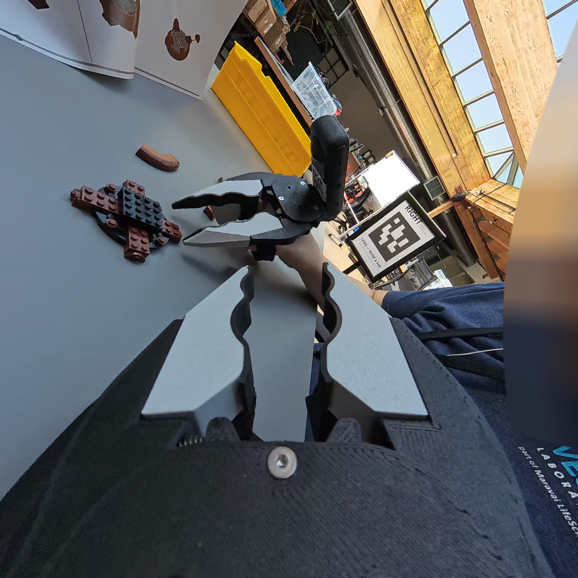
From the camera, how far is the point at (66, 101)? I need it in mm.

about 232 millimetres

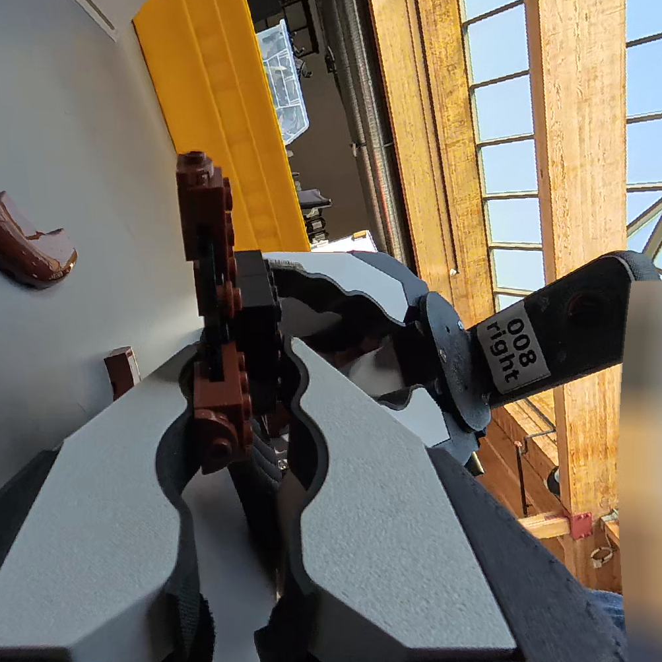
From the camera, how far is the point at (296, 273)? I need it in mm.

about 193 millimetres

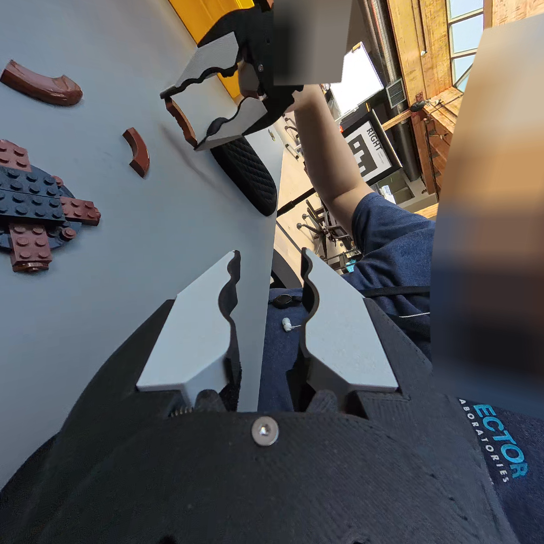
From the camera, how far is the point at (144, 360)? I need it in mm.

about 70 millimetres

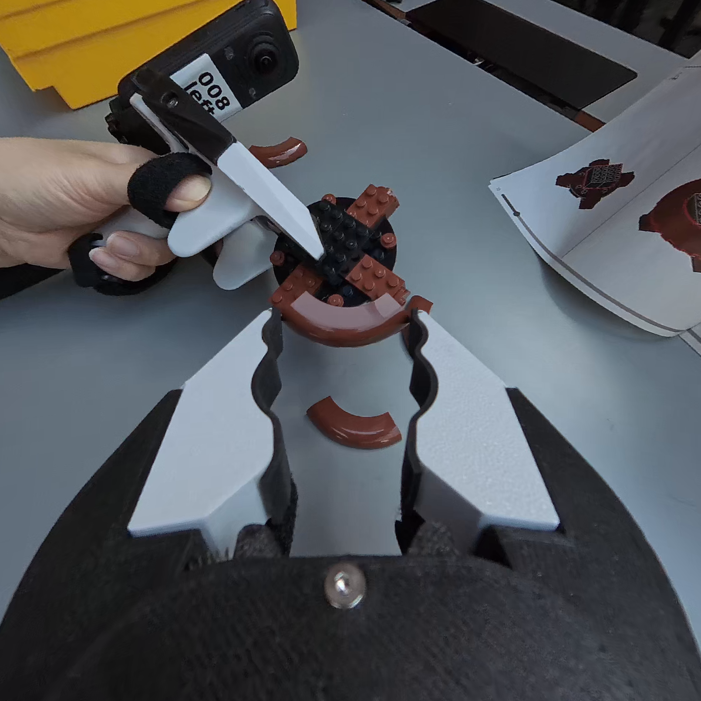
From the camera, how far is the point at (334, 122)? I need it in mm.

about 326 millimetres

